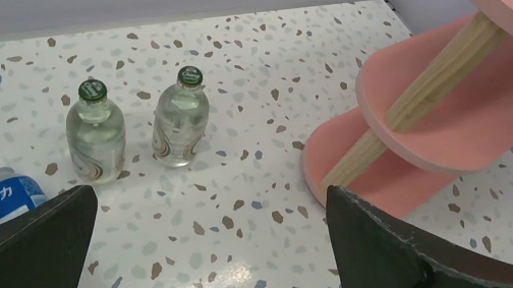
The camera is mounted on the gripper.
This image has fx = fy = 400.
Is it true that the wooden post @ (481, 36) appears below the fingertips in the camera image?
No.
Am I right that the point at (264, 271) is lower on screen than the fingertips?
Yes.
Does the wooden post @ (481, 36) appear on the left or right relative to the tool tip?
Right, judging by the image.
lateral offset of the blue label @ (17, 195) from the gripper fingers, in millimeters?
220 mm left to line up with the blue label @ (17, 195).
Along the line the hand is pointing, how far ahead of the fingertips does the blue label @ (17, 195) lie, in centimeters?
14.9 cm along the approach axis.
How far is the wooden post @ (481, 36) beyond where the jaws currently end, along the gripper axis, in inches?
I'd say 7.0 in.
